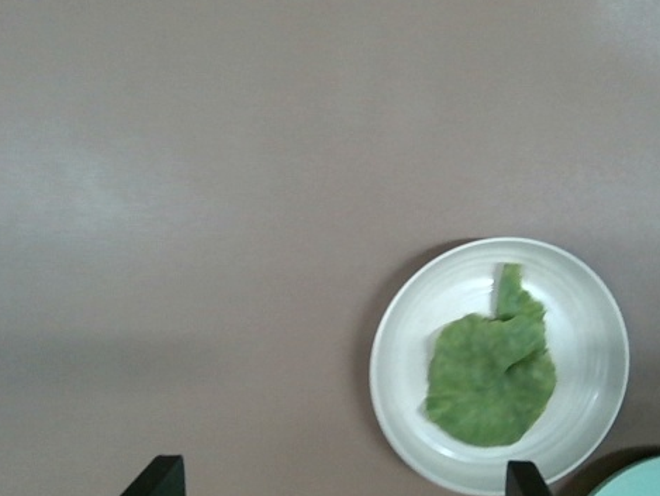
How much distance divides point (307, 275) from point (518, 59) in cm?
22.8

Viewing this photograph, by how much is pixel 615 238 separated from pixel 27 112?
1.471ft

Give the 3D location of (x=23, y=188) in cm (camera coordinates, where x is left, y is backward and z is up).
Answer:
(21.8, -41.2, 4.2)

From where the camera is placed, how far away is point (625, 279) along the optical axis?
41.6 cm

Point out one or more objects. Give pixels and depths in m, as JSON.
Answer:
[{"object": "beige plate", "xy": [587, 317], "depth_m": 0.401}, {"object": "lettuce", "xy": [491, 374], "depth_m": 0.401}]

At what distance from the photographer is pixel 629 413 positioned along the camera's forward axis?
0.421 m

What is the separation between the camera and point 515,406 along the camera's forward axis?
0.406 m

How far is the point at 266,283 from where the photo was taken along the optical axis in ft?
1.362

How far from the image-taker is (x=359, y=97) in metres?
0.410

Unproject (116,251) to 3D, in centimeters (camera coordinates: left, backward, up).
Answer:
(15.5, -41.4, -0.3)

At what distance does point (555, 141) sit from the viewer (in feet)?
1.351

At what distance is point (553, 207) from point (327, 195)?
0.176 meters

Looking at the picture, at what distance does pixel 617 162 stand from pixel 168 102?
0.343 meters

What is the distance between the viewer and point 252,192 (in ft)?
1.353

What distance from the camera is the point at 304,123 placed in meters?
0.411
